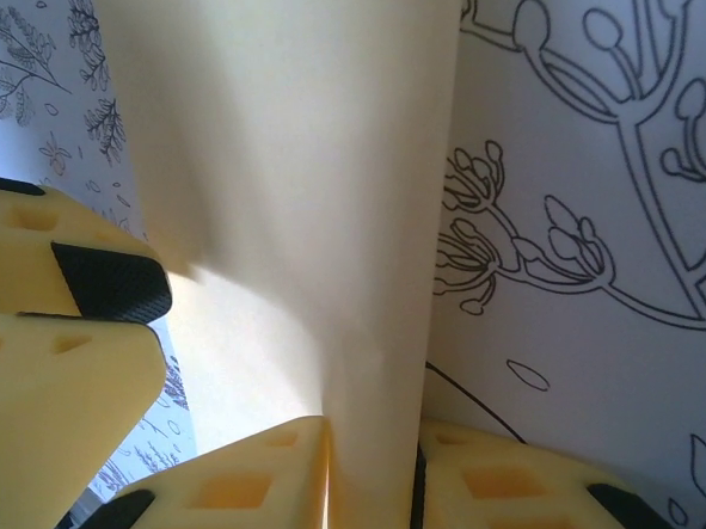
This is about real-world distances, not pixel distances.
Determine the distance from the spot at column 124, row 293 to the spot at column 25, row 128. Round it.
8 centimeters.

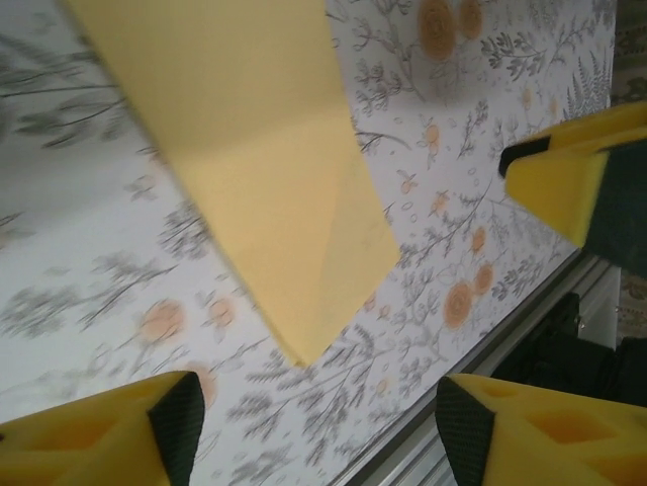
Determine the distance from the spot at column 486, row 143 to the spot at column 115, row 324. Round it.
28 centimeters.

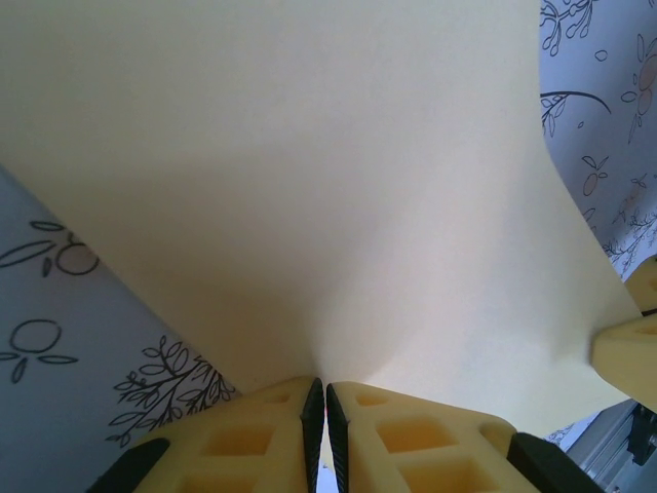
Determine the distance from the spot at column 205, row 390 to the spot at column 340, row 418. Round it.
3 centimeters.

